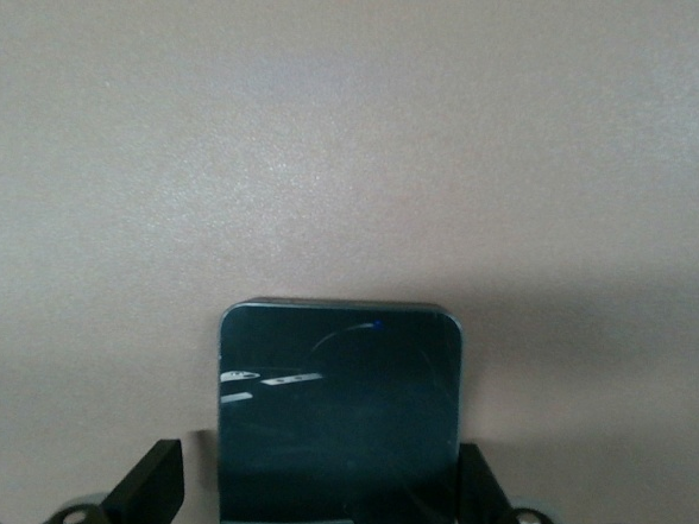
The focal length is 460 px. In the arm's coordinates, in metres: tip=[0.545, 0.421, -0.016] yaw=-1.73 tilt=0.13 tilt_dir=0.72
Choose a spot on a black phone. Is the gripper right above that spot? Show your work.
Black phone: at (338, 416)
Going straight down, the gripper lands at: (322, 454)
Error right in the image ≈ 0.009 m
Error up in the image ≈ 0.022 m
Image right, in the arm's axes = (cos(yaw), sin(yaw)) = (cos(-1.73), sin(-1.73)) = (-0.159, -0.987)
Image up, in the arm's axes = (-sin(yaw), cos(yaw)) = (0.987, -0.159)
Move = error right * image right + error up * image up = 0.009 * (-0.159, -0.987) + 0.022 * (0.987, -0.159) = (0.020, -0.012) m
Target = tip + move = (0.545, 0.421) + (0.020, -0.012) = (0.565, 0.409) m
Length of the move = sqrt(0.020^2 + (-0.012)^2) = 0.023 m
Lined up (within 0.02 m)? 0.023 >= 0.02, so no
